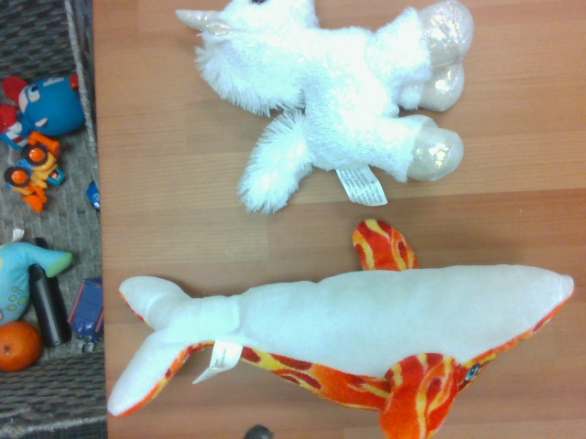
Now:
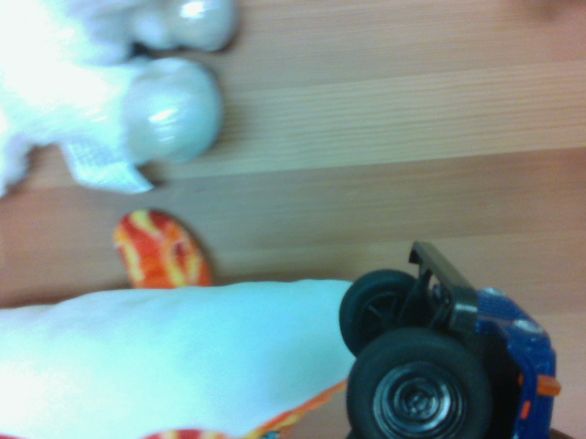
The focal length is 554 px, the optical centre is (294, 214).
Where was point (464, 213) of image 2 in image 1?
out of view
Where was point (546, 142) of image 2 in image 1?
out of view
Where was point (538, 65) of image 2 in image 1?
out of view
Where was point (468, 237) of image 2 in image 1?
out of view
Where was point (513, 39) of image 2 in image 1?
out of view
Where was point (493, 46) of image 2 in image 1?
out of view
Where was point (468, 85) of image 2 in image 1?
out of view
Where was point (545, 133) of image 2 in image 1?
out of view
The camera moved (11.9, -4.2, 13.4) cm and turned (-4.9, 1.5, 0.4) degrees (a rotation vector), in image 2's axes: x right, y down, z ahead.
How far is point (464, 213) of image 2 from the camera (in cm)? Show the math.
Match in image 1: out of view, so can't triangulate
Depth: about 29.0 cm
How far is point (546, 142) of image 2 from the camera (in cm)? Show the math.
Match in image 1: out of view, so can't triangulate
Depth: about 28.6 cm
